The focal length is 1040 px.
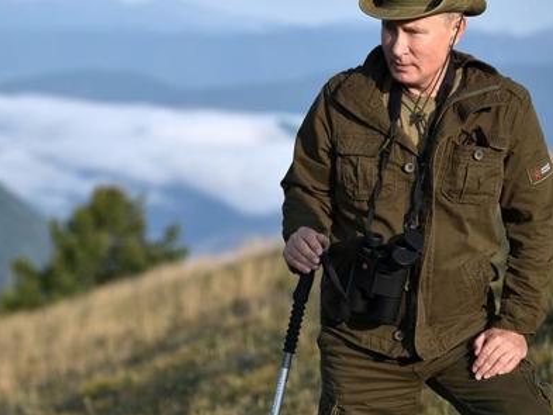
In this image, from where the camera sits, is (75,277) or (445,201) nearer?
(445,201)

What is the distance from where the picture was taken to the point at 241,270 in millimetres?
14461

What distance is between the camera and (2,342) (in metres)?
15.8

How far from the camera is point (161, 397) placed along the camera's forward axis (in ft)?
28.4

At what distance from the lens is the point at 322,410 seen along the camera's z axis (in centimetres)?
395

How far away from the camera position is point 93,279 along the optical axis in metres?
41.9

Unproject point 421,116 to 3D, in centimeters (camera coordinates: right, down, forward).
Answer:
(52, -33, 379)

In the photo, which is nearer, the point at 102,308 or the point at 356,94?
the point at 356,94

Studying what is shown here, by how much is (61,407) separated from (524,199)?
22.2ft

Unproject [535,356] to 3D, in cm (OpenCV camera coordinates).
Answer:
(162, 94, 666)

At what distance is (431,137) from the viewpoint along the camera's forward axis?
371 cm

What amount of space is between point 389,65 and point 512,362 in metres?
1.15

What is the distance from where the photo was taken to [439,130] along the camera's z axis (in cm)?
368

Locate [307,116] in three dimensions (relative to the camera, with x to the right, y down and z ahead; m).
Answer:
(0.11, -0.34, 3.88)

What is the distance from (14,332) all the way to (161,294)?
114 inches

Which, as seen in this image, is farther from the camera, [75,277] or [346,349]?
[75,277]

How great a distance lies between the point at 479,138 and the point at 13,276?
3805cm

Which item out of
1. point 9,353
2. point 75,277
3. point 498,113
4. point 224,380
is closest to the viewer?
point 498,113

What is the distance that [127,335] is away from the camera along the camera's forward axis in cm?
1268

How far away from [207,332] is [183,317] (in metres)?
1.84

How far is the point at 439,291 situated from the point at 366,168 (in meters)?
0.52

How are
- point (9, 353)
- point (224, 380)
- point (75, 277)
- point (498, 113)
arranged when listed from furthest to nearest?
1. point (75, 277)
2. point (9, 353)
3. point (224, 380)
4. point (498, 113)

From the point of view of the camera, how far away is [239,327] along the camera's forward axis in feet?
33.9
